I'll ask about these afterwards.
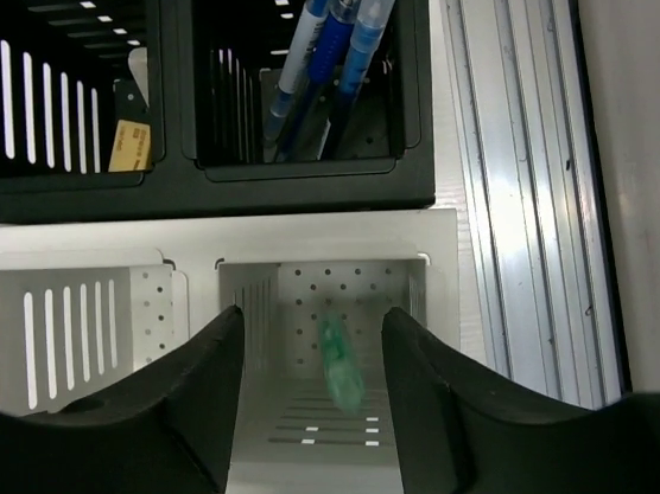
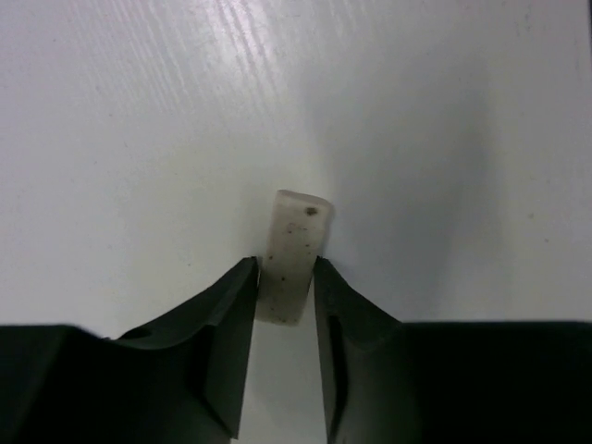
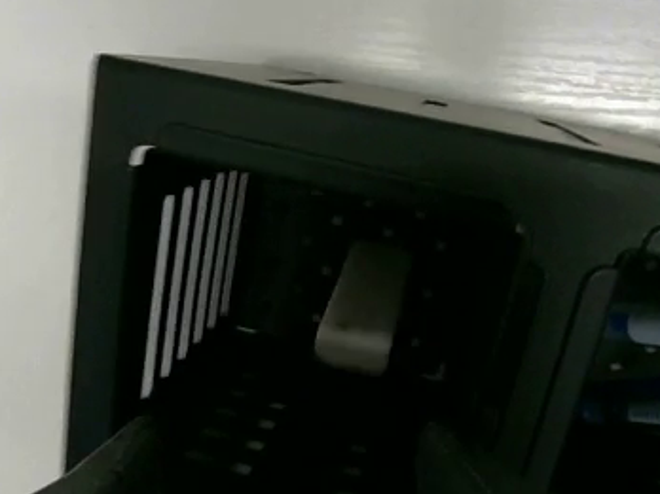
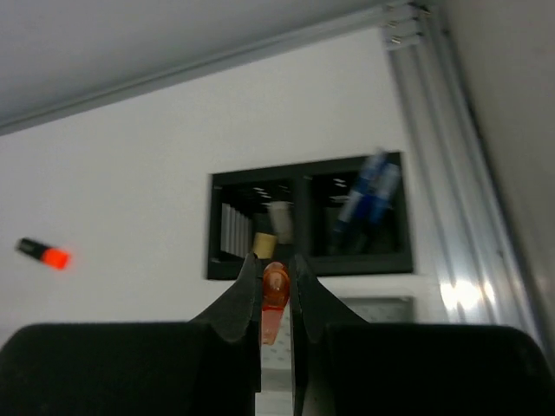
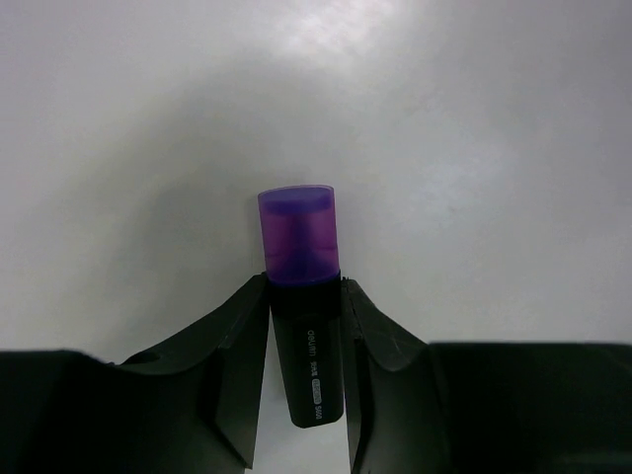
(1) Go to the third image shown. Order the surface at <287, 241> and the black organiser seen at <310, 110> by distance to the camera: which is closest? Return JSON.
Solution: {"answer": "black organiser seen at <310, 110>"}
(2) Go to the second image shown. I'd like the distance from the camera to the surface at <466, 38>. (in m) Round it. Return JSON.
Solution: {"answer_m": 0.12}
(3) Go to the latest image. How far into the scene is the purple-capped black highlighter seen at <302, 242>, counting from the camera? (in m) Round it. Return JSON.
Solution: {"answer_m": 0.13}
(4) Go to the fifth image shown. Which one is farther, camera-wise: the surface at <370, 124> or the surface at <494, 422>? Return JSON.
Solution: {"answer": "surface at <370, 124>"}
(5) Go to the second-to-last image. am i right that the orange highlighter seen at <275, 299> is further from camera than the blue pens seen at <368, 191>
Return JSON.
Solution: {"answer": false}
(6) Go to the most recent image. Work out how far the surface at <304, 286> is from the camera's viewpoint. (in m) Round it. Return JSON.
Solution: {"answer_m": 0.13}
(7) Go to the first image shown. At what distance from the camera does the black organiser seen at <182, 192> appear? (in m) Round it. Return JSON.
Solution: {"answer_m": 0.17}
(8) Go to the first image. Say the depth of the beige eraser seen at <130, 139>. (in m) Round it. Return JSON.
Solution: {"answer_m": 0.27}
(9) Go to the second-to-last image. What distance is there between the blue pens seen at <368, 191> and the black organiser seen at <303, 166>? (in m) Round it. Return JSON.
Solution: {"answer_m": 0.06}
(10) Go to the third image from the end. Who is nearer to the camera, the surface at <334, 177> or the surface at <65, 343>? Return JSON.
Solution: {"answer": "surface at <334, 177>"}
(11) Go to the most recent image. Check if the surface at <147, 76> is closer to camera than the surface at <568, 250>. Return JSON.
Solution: {"answer": true}
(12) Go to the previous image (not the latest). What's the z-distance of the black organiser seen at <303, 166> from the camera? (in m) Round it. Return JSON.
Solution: {"answer_m": 0.32}
